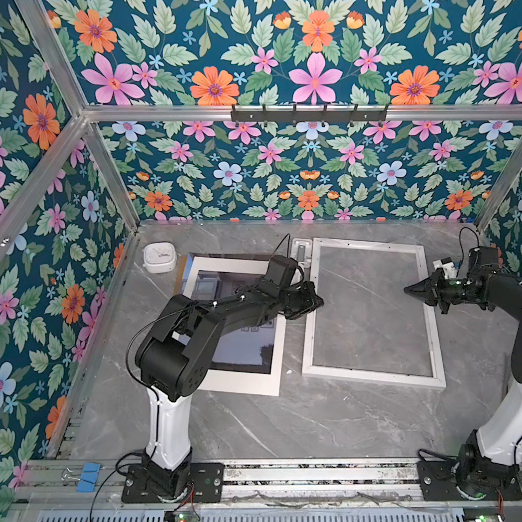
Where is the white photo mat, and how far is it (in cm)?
(262, 384), 90.1 cm
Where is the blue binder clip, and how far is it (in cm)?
(87, 484), 74.7 cm
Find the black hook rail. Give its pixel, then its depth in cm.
(264, 116), 93.8 cm
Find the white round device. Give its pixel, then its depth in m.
(159, 256), 1.089 m
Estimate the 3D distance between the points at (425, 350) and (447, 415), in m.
0.157
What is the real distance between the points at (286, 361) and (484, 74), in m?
0.858
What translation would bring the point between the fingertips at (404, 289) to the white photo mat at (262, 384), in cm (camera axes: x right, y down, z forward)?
-36.5, 23.1, -4.7
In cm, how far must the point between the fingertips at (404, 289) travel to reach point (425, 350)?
16.2
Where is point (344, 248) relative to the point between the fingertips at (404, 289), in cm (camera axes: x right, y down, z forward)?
-12.8, -11.0, 18.8
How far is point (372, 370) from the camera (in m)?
0.914
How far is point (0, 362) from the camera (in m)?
0.721
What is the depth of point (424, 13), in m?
0.780
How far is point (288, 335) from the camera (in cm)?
96.2
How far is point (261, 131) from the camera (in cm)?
100.7
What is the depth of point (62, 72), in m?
0.854
